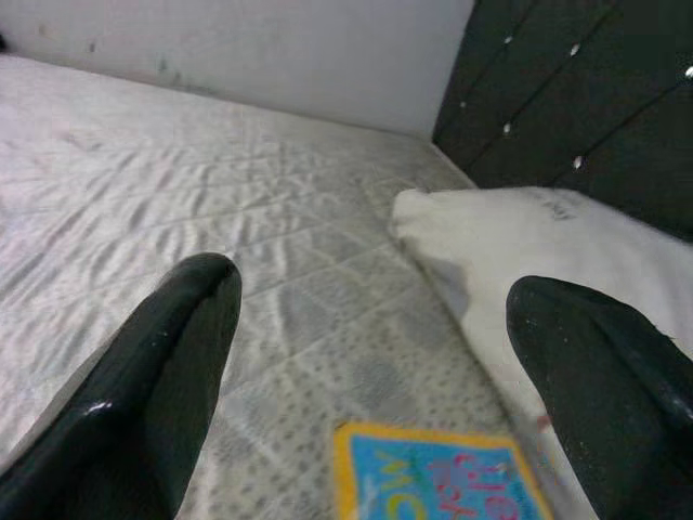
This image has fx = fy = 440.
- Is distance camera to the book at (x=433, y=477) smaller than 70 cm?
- Yes.
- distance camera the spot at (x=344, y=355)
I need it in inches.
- 19 in.
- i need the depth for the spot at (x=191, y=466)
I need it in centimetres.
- 8 cm.
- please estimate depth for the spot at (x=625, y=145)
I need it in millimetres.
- 705 mm.
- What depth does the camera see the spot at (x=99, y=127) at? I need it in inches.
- 35 in.
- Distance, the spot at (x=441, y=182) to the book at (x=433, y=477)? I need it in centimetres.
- 83 cm.
